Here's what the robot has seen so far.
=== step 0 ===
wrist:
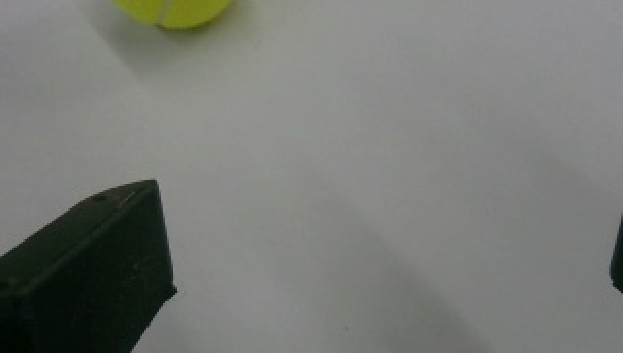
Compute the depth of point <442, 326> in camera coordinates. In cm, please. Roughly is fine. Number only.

15

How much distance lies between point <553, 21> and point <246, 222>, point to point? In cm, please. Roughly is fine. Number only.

18

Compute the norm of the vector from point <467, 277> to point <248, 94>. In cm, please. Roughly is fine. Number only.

12

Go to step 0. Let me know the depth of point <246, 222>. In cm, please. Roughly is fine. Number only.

18

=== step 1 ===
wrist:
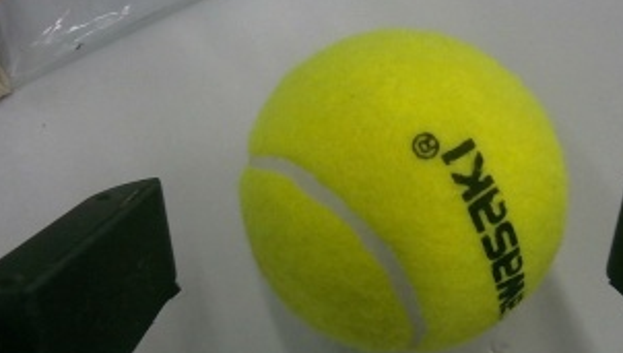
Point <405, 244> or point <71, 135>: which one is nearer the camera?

point <405, 244>

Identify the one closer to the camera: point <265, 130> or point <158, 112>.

point <265, 130>

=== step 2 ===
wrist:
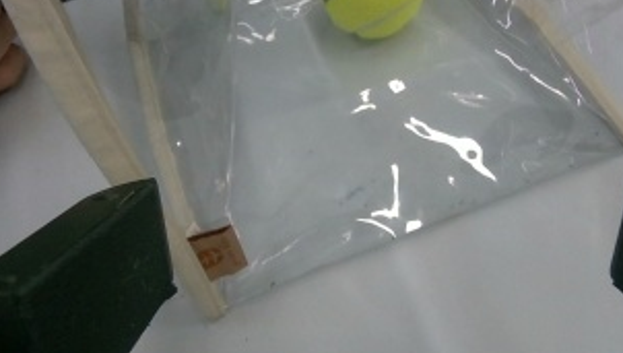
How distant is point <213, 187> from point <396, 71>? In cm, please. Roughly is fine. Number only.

13

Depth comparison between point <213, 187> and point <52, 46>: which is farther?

point <213, 187>

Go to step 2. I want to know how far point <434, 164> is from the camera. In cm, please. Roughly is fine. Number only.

24

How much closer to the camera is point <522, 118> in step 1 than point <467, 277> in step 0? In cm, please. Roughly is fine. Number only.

8

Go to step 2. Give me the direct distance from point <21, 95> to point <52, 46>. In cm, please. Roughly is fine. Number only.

24

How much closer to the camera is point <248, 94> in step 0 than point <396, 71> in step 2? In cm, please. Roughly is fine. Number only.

7

